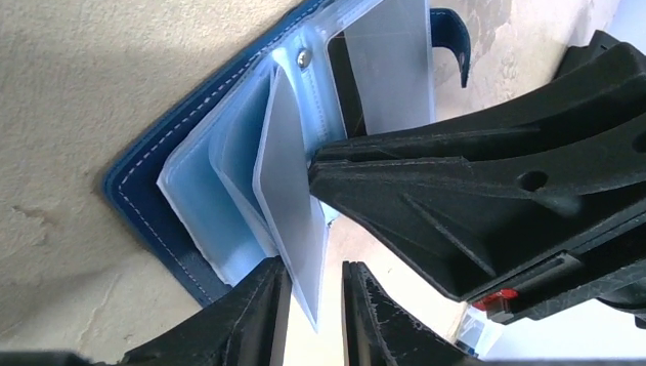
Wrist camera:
Of the two, pixel 341,26 and pixel 47,237, which one is farther back?
[A] pixel 341,26 [B] pixel 47,237
Answer: A
Say the depth of the card located at 292,202.
[A] 70.6 cm [B] 32.6 cm [C] 153.0 cm [D] 15.1 cm
Answer: D
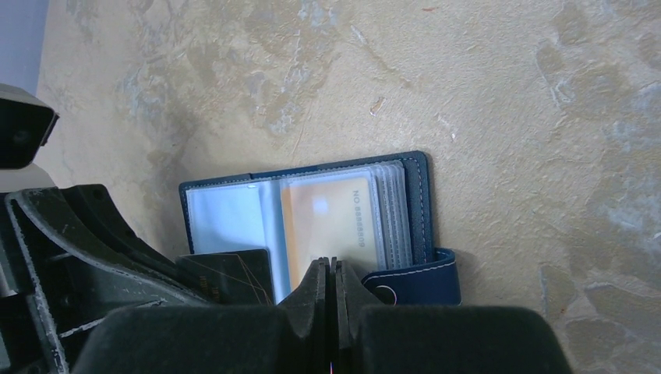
Of the two, the dark credit card located at 226,273 and the navy card holder located at 419,201, which one is farther back?
[A] the navy card holder [B] the dark credit card
Answer: B
Say the depth of the orange credit card located at 327,222.
[A] 15.9 cm [B] 7.9 cm [C] 11.2 cm [D] 5.6 cm
Answer: A
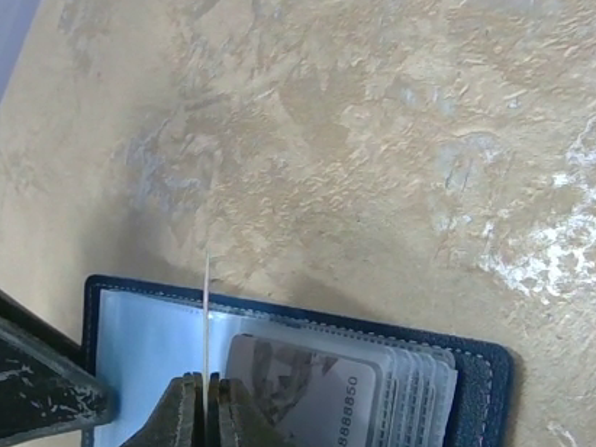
Of the two, pixel 412,131 and the card holder located at 135,343, which one is farther back?
[A] pixel 412,131 [B] the card holder located at 135,343
Answer: B
Say the depth of the gold card located at 305,392.
[A] 17.0 cm [B] 31.2 cm
Answer: A
